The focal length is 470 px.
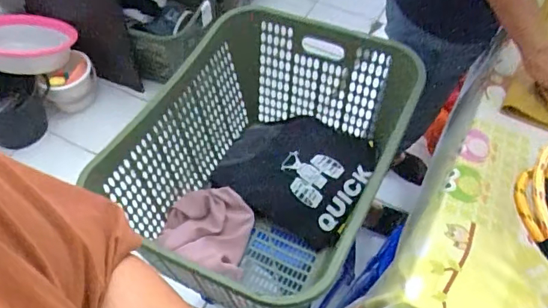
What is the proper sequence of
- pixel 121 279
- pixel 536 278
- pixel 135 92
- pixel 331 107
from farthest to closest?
pixel 135 92 > pixel 331 107 > pixel 536 278 > pixel 121 279

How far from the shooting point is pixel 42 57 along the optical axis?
5.288 feet

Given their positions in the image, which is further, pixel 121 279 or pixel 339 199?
pixel 339 199

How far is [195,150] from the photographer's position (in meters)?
1.02

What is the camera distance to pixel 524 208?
58.0 cm

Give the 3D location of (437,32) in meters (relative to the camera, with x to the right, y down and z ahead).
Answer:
(0.301, -0.225, 0.896)

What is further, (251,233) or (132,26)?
(132,26)

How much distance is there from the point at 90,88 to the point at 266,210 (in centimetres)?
105.3

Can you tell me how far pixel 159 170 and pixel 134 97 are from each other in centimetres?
105.0

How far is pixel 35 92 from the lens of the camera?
1704 mm

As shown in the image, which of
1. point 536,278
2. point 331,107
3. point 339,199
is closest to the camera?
point 536,278

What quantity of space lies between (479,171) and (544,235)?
172mm

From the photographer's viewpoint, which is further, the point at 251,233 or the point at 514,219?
the point at 251,233

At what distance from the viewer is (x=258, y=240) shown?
0.99 meters

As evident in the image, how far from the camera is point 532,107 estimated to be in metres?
0.81

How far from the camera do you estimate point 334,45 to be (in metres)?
0.96

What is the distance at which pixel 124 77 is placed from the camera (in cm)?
200.9

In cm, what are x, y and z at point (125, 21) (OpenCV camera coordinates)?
(-57.5, -51.3, 181.0)

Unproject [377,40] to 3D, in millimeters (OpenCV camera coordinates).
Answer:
(196, -215, 913)

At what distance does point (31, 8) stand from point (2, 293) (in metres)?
2.38

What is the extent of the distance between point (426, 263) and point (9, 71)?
1.58 metres

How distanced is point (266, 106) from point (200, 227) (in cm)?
34.6

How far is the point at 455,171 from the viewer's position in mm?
715
